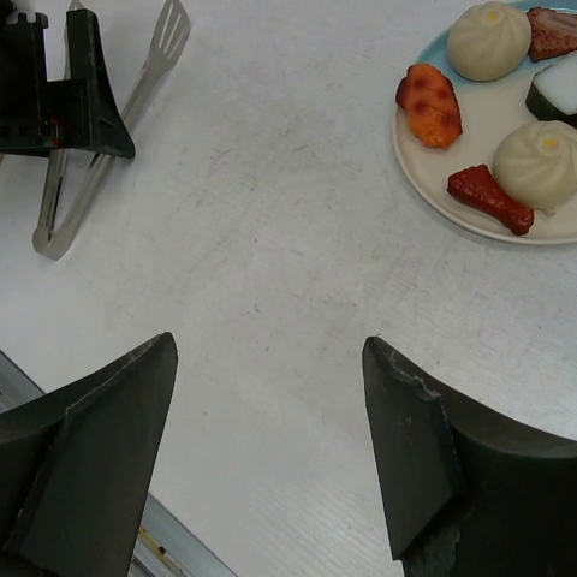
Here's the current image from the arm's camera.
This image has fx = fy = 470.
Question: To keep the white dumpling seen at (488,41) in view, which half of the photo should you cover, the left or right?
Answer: left

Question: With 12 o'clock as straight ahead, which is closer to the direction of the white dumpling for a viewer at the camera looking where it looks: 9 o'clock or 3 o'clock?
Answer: 3 o'clock

